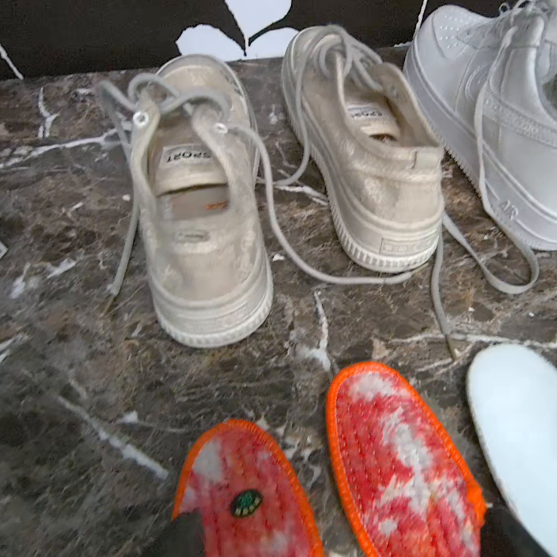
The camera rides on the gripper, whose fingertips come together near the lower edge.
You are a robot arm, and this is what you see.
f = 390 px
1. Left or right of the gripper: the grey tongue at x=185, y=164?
left
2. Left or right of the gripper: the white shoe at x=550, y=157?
right
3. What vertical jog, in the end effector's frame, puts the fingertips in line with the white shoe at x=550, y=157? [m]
up by 0.052 metres
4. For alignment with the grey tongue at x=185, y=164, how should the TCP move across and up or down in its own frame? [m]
left by 0.101 metres, then up by 0.049 metres
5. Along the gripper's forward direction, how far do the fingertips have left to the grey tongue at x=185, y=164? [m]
0.214 metres
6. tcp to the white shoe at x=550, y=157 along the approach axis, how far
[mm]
224 millimetres
